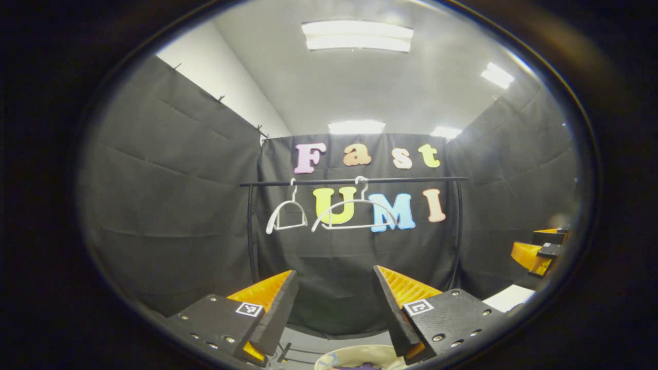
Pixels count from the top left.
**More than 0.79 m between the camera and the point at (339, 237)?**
yep

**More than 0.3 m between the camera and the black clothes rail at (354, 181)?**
yep

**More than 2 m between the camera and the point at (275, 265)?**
nope

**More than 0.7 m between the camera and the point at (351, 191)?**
yep

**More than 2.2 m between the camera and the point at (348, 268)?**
nope

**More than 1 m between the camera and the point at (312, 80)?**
yep

